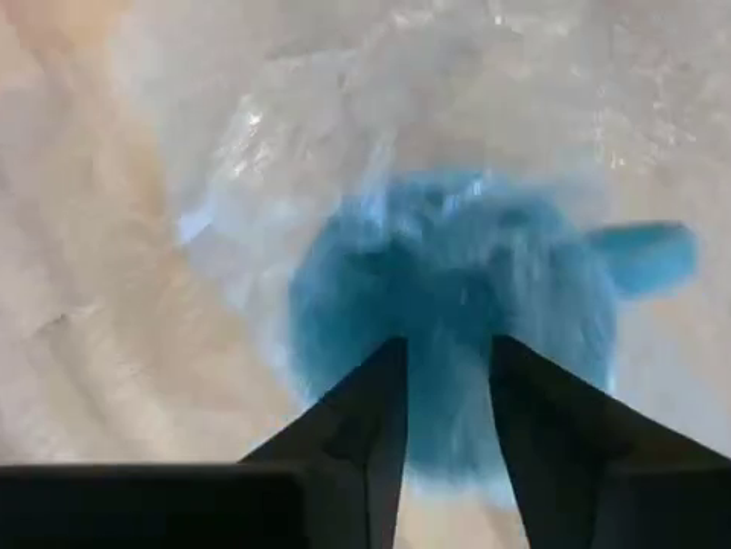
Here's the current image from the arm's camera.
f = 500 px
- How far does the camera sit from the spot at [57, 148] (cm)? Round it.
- 25 cm
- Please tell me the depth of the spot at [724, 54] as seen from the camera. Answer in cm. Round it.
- 19 cm
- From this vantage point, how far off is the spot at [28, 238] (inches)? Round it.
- 10 in
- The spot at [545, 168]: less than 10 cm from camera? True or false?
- false
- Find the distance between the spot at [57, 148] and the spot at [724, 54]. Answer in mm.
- 298 mm
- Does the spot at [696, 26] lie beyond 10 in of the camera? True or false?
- false
